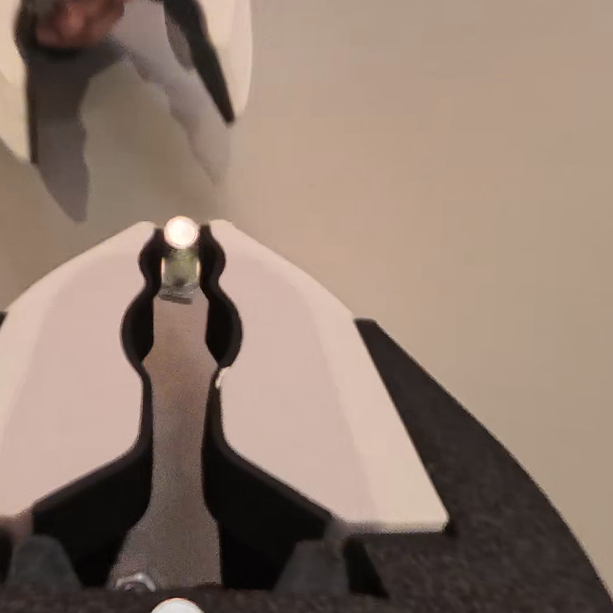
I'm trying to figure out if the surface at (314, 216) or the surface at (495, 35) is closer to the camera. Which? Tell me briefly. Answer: The surface at (314, 216) is closer to the camera.
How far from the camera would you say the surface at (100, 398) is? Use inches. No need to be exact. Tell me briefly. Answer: It's 3 inches away.
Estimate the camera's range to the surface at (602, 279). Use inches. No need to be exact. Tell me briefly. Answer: Around 9 inches.
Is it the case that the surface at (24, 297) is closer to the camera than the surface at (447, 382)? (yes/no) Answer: yes
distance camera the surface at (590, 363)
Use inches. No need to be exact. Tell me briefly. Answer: Roughly 9 inches.
